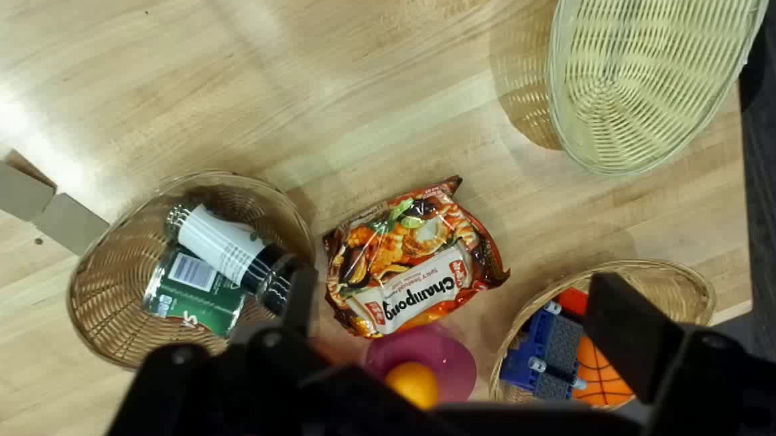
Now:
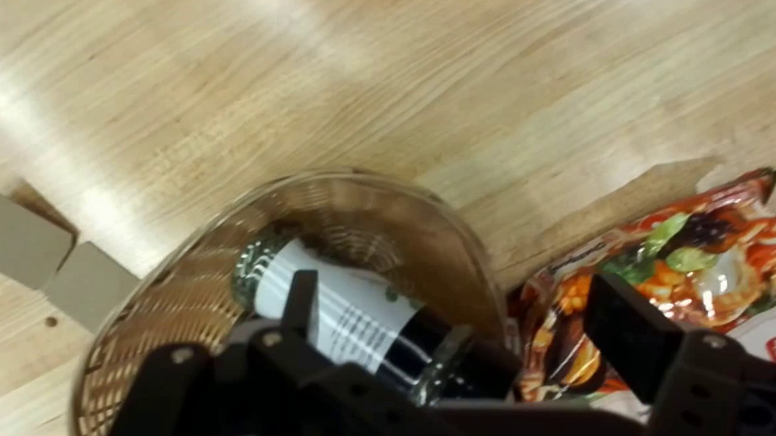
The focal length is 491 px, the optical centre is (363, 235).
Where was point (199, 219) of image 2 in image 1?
[140, 184]
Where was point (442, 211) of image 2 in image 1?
[282, 197]
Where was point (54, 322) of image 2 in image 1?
[41, 241]
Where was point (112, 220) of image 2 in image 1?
[80, 180]
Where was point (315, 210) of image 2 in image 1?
[214, 185]
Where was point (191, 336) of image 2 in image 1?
[136, 252]
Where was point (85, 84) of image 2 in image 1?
[60, 96]
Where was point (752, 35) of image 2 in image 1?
[459, 102]
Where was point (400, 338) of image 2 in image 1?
[256, 259]
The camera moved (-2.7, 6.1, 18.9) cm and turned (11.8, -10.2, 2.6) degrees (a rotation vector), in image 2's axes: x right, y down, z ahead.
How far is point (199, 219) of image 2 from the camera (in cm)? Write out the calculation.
Match in image 1: (140, 184)
Lens distortion: small
With the camera's turn undone = (140, 184) rotated by (-11.8, 10.2, -2.6) degrees = (239, 293)
Parallax in y = 293 - 219 = 74 px
Pixels from centre = 293 - 235 = 58 px
Depth = (focal length * move down - pixels from centre * move ahead) / parallax = (491 * 6.1 - 58 * 18.9) / 74 = (2995.1 - 1096.2) / 74 = 1898.9 / 74 = 25.7 cm
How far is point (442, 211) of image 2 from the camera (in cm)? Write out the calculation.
Match in image 1: (282, 197)
Lens distortion: small
With the camera's turn undone = (282, 197) rotated by (-11.8, 10.2, -2.6) degrees = (371, 300)
Parallax in y = 300 - 211 = 89 px
Pixels from centre = 300 - 235 = 65 px
Depth = (focal length * move down - pixels from centre * move ahead) / parallax = (491 * 6.1 - 65 * 18.9) / 89 = (2995.1 - 1228.5) / 89 = 1766.6 / 89 = 19.8 cm
